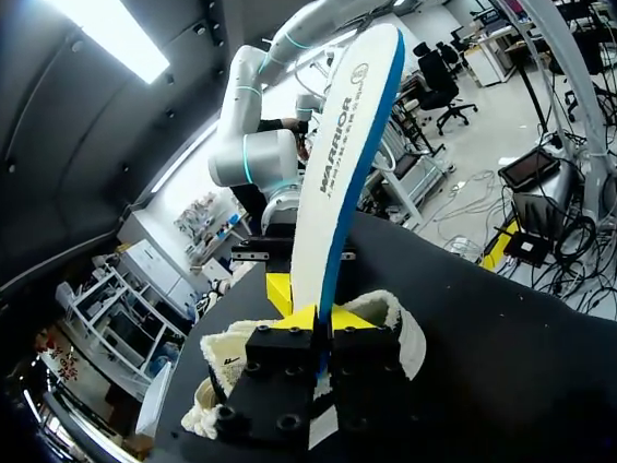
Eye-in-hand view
Tell me how far into the scene the surface at column 331, row 240 sits, measured from the camera.
Answer: 0.09 meters
Which is nearer to us in this shot, the surface at column 187, row 113 or the surface at column 393, row 76?
Answer: the surface at column 393, row 76
The surface at column 235, row 265 or the insole at column 345, row 152, which one's closer?
Answer: the insole at column 345, row 152
Find the distance between the surface at column 331, row 240 and the insole at column 345, row 152.
Answer: 0.04 meters
Please identify which of the surface at column 206, row 45 and the surface at column 418, row 223 is nearest the camera.
Answer: the surface at column 418, row 223
Measure the surface at column 418, row 223 to the surface at column 187, row 113, straight line.
Answer: 4.62 meters
Is the separation between the surface at column 134, row 295 and the camera under 5 meters?
Answer: yes
